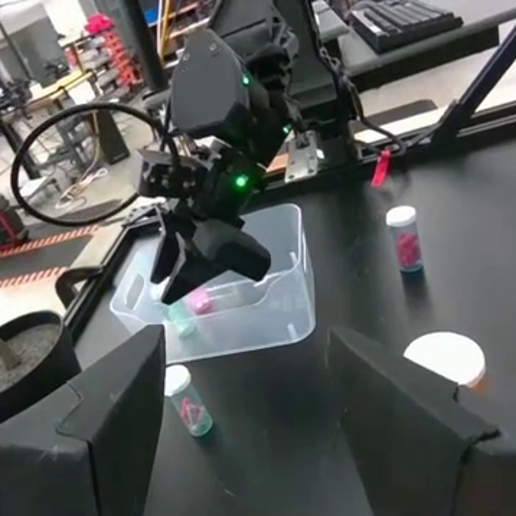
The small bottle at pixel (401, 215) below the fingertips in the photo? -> No
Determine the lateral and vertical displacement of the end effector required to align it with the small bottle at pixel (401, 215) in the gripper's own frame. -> Right by 17.2cm and down by 5.1cm
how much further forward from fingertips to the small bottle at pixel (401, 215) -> 33.0cm
